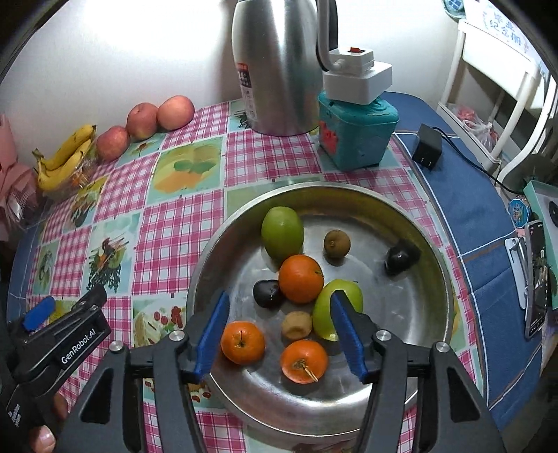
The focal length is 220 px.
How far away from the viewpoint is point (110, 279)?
21.2 centimetres

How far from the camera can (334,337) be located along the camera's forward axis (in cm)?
15.1

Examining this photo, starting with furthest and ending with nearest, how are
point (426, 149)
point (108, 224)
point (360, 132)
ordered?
point (108, 224)
point (426, 149)
point (360, 132)

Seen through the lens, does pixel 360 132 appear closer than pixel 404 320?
No

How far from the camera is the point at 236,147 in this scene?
0.941ft

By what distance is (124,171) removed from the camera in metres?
0.299

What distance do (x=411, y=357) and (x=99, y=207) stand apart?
426 millimetres

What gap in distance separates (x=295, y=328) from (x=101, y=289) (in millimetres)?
178

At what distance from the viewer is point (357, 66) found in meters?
0.136

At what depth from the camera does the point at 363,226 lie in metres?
0.208

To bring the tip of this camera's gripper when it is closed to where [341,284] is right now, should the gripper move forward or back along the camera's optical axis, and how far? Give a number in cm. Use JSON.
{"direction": "forward", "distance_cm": 2.7}

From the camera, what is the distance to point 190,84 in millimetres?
317

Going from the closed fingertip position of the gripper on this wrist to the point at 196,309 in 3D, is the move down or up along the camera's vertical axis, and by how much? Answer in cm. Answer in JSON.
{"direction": "down", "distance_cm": 2.2}

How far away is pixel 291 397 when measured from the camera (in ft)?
0.486

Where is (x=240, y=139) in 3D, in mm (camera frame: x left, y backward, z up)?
(58, -298, 154)

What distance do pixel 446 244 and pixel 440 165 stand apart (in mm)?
144

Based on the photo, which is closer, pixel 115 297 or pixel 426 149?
pixel 115 297

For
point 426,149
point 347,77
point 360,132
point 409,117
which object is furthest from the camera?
point 409,117

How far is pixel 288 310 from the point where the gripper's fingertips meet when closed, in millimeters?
64

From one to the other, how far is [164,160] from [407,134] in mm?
408

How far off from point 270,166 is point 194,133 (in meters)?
0.171

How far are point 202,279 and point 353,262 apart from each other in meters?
0.142

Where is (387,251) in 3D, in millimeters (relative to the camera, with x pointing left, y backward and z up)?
(-111, -198, -11)

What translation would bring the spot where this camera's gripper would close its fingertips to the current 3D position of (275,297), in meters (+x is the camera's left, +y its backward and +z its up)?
(0.004, -0.045, -0.011)

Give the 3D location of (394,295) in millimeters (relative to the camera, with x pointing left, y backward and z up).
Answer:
(-112, -180, -54)

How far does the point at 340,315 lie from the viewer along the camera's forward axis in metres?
0.092

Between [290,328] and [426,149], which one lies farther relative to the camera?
[426,149]
